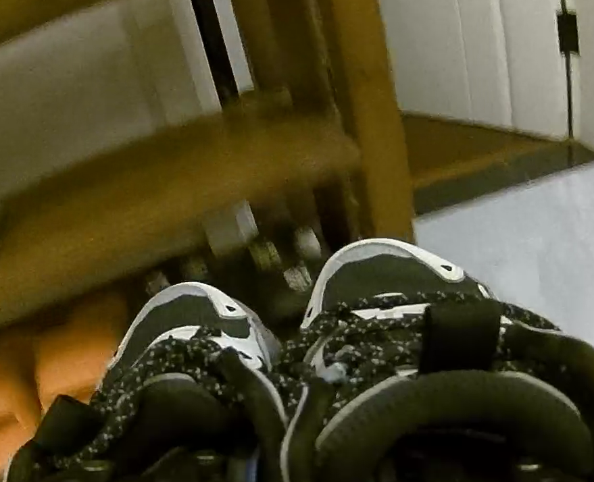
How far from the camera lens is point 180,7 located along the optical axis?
0.611m

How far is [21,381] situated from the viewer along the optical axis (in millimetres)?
502

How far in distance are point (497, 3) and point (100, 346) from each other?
40.75 inches

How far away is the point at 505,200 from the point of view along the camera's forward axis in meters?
0.944

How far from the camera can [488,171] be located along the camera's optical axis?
1.082m

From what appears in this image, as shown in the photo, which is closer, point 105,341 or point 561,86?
point 105,341

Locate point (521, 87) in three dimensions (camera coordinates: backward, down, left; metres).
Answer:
(-1.048, -0.368, -0.506)

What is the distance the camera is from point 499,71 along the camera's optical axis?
3.507 ft

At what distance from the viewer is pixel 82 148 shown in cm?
63.7

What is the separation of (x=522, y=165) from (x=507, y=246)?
371mm

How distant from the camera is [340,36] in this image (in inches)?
13.72

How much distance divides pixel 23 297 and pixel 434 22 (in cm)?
110.4

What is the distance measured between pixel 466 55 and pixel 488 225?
1.599 ft

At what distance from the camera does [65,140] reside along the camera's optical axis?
2.047 ft

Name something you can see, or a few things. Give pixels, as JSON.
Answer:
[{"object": "wooden shoe rack", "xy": [159, 178]}]

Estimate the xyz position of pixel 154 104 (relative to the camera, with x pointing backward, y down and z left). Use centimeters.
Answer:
(-65.1, -18.9, 19.2)

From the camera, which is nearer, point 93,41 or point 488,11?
point 93,41

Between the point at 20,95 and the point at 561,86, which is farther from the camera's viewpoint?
the point at 561,86
